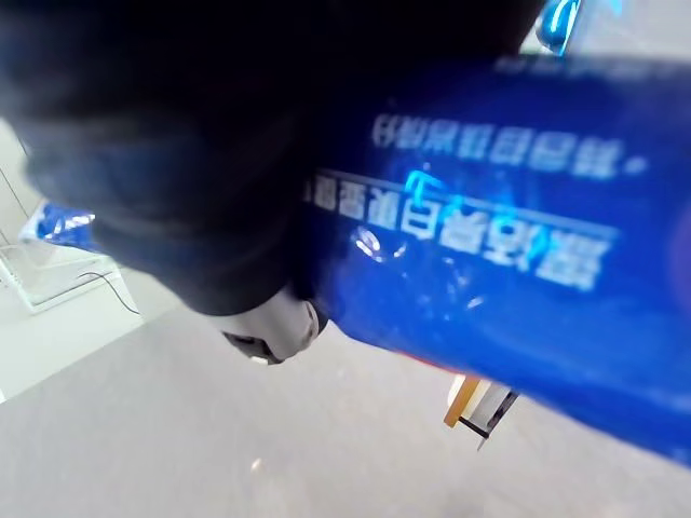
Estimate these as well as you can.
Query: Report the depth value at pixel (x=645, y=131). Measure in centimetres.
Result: 4cm
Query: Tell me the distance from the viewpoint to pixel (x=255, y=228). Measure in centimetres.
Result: 7cm
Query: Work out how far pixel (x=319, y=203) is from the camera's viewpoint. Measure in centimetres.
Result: 7cm
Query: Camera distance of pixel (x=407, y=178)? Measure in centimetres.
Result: 6cm
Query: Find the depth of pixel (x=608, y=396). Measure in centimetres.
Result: 5cm
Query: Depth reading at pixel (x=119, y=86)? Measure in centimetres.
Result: 4cm
